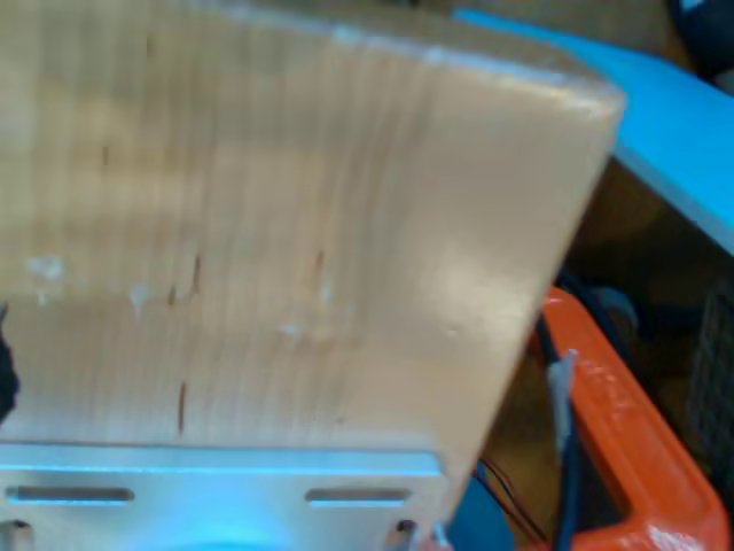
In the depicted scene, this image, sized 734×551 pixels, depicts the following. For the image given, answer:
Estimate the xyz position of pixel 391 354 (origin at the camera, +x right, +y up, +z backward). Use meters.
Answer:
(0.004, -0.021, -0.182)

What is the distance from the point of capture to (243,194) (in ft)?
0.49

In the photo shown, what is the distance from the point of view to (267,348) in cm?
17.5

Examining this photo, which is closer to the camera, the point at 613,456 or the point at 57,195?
the point at 57,195

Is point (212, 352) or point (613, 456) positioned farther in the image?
point (613, 456)

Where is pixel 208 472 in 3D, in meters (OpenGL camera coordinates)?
(-0.044, -0.053, -0.186)

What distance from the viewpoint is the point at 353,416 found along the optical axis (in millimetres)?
191

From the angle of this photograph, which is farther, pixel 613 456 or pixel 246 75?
pixel 613 456

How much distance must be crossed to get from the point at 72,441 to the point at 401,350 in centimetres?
8.7

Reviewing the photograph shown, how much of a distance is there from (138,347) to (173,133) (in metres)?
0.06

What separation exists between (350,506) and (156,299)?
0.280 ft

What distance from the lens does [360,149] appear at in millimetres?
150

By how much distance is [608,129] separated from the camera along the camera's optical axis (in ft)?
0.51

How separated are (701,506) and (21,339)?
0.691ft

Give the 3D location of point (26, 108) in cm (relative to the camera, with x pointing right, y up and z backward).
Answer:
(-6.6, 3.1, -13.4)

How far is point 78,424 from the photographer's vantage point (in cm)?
17.7

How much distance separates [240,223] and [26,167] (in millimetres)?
43

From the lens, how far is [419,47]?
0.458 feet

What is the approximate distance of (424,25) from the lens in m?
0.15

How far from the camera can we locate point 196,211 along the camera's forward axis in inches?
5.97

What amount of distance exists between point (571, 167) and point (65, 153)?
0.355 ft
